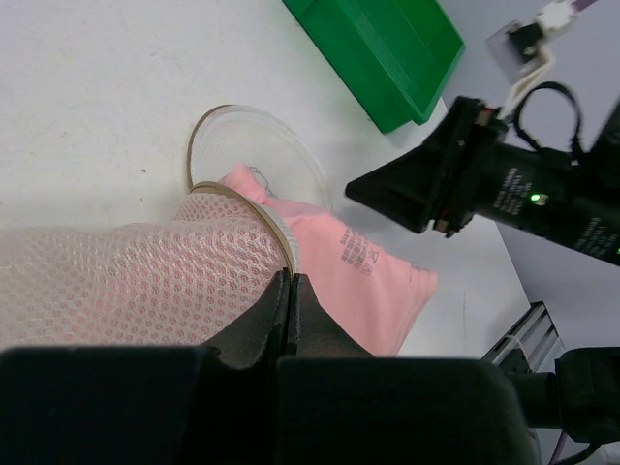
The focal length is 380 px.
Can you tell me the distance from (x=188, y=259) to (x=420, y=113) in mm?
393

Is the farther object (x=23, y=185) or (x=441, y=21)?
(x=441, y=21)

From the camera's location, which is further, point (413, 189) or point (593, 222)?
point (413, 189)

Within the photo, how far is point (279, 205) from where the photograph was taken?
0.588 feet

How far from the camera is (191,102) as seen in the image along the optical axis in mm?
320

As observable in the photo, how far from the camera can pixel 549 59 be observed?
0.811 feet

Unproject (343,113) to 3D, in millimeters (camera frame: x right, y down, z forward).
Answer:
(43, -150, 470)

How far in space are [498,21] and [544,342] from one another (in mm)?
572

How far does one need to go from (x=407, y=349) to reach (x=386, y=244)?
116 millimetres

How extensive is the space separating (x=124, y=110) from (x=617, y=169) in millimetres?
321

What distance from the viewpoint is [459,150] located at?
0.258 m

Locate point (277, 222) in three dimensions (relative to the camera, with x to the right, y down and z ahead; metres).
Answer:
(-0.013, -0.005, 0.164)

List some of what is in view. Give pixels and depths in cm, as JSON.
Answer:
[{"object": "laundry bag", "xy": [146, 281], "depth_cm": 16.9}]

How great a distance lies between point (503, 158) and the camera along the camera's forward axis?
0.260 meters

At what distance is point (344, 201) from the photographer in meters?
0.412

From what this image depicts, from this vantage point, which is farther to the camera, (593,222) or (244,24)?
(244,24)

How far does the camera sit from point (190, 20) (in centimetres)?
35.0

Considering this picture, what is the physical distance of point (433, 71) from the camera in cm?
65.5
